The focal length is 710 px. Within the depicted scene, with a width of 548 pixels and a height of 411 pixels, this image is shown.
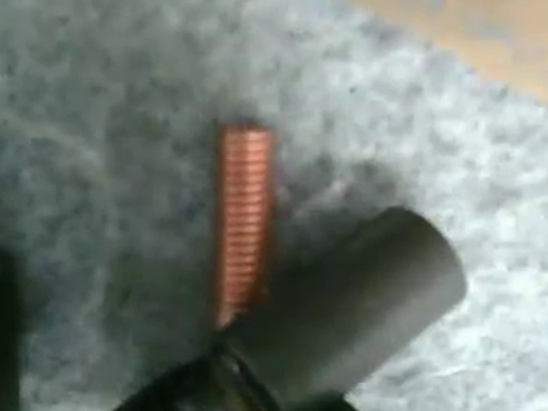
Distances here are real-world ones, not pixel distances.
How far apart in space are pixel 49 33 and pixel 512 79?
0.213 feet

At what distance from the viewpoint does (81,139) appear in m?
0.105

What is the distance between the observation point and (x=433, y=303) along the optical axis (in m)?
0.100

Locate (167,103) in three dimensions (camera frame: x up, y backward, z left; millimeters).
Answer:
(15, -104, 15)

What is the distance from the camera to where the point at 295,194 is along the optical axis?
0.348 ft

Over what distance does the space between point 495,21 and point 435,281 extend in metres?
0.035

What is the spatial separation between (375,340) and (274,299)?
16mm

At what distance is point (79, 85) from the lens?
0.103 meters

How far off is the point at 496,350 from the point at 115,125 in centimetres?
6.7

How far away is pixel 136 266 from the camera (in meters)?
0.109

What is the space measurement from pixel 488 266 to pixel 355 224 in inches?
0.84

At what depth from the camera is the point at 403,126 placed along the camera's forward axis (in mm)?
103

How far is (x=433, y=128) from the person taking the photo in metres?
0.103

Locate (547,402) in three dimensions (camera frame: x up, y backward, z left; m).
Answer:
(-0.031, -0.111, -0.043)

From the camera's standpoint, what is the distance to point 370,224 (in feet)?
0.342

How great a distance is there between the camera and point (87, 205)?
107 mm

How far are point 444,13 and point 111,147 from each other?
5.0 centimetres

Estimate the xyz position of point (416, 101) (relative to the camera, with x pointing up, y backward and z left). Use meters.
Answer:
(0.015, -0.102, -0.020)
